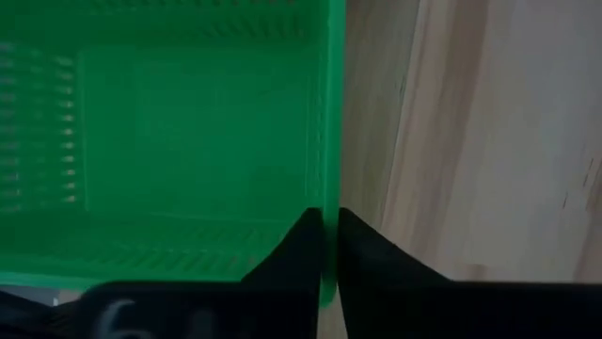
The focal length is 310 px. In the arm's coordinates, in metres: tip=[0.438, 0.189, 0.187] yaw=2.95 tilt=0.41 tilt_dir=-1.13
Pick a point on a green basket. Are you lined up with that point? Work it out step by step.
Green basket: at (188, 141)
Going straight down, the gripper lands at: (363, 187)
Error right in the picture ≈ -0.116 m
Error up in the picture ≈ 0.039 m
Picture right, in the arm's axes = (cos(yaw), sin(yaw)) = (cos(2.95), sin(2.95)) = (-0.982, 0.190)
Picture up, in the arm's axes = (-sin(yaw), cos(yaw)) = (-0.190, -0.982)
Move = error right · picture right + error up · picture up = -0.116 · (-0.982, 0.190) + 0.039 · (-0.190, -0.982) = (0.107, -0.060) m
New position = tip + move = (0.438, 0.189) + (0.107, -0.060) = (0.545, 0.129) m
Length of the move = √(0.107² + (-0.060)²) = 0.123 m
Lined up (within 0.02 m)? 0.123 ≥ 0.02, so no
